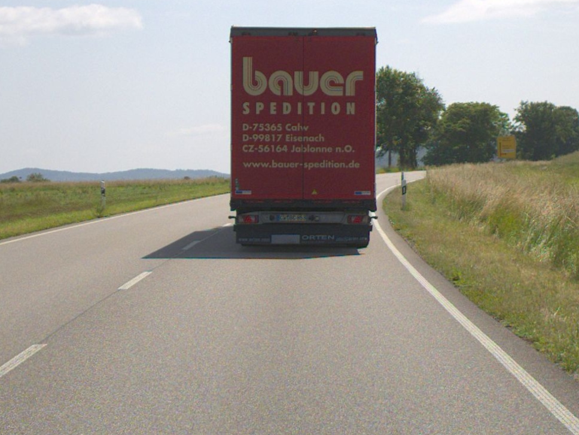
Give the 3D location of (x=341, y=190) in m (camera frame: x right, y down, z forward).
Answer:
(0.89, -0.45, 35.05)

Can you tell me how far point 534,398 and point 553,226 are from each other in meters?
23.9

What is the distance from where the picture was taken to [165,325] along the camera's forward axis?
19.3 meters

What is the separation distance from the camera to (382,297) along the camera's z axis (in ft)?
78.9

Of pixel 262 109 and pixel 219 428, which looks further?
pixel 262 109

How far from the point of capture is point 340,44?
34965 millimetres

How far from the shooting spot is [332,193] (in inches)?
1380

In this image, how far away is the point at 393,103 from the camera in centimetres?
3460

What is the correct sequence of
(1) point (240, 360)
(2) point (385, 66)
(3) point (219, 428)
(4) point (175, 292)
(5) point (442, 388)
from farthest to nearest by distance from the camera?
(2) point (385, 66), (4) point (175, 292), (1) point (240, 360), (5) point (442, 388), (3) point (219, 428)

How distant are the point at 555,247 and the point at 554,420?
925 inches

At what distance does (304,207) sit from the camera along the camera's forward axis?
3856cm

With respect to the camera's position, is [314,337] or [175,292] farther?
[175,292]

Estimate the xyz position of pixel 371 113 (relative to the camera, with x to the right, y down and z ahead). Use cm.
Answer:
(141, -176, 3504)

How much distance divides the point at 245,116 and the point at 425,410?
22106mm

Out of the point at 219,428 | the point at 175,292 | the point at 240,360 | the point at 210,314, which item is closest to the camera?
the point at 219,428

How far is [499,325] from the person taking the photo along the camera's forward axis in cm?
1966

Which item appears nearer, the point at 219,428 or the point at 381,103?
the point at 219,428

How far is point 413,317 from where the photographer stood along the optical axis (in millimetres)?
20539

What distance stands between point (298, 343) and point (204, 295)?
6.47 meters

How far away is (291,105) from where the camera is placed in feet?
115

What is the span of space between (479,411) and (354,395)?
122 cm

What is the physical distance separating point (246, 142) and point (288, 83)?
4.19 feet

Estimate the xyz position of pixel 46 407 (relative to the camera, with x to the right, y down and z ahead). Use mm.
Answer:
(-1528, 1187, 12918)
